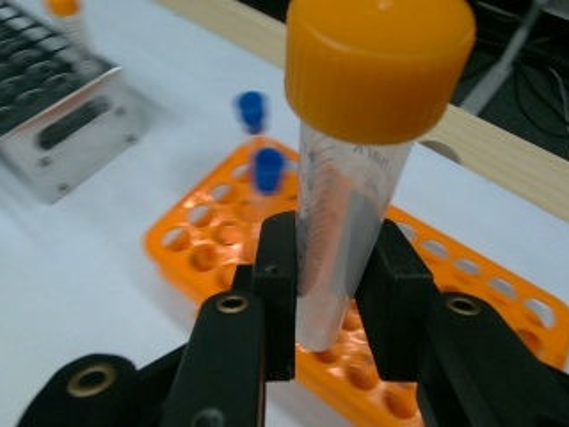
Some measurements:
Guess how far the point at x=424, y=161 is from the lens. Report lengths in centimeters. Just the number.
34.7
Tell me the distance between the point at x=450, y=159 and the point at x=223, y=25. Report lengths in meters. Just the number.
0.331
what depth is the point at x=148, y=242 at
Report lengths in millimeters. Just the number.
243
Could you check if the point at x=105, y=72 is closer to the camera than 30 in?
Yes
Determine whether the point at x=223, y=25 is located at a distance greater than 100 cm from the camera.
No
